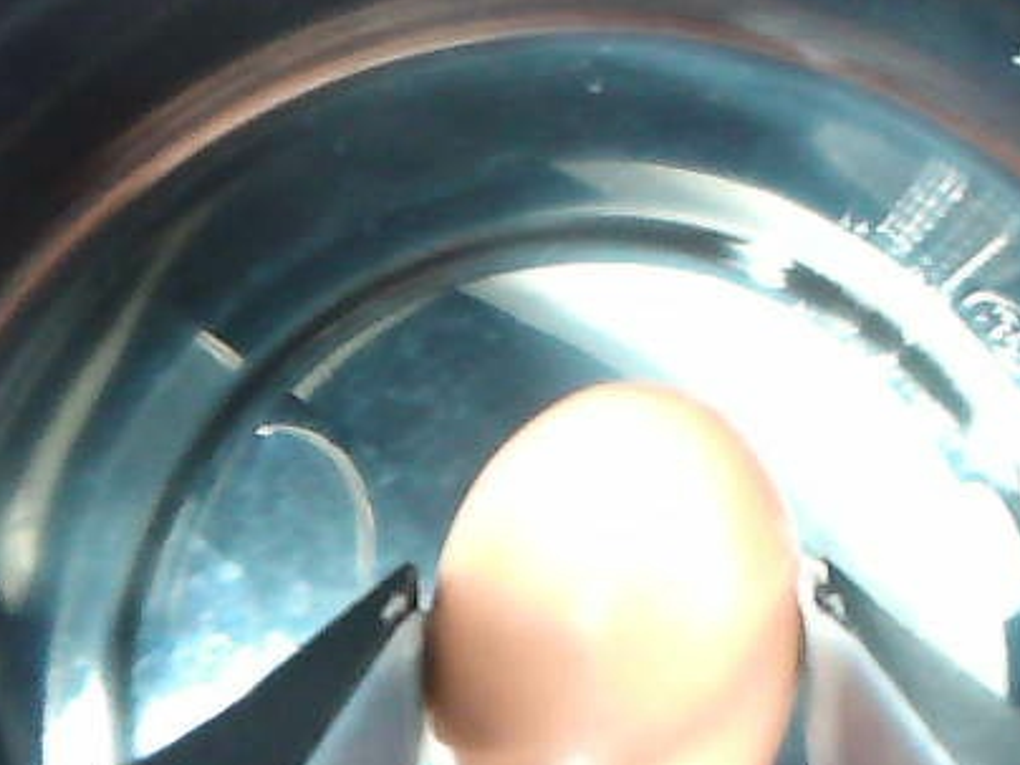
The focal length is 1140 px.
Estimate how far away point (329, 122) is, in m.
0.161
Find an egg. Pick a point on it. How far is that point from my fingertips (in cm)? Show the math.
Where the fingertips would meet: pixel (614, 594), depth ≈ 13.4 cm
Egg: pixel (614, 629), depth ≈ 11.1 cm
Ahead = object depth − fingertip depth = 11.1 − 13.4 = -2.3 cm
Right of the fingertips ≈ 0.0 cm
Down from the fingertips ≈ -0.1 cm
Distance = √(ahead² + right² + down²) = √((-2.3)² + 0.0² + (-0.1)²) = 2.3 cm
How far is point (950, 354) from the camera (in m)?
0.183
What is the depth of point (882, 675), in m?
0.106
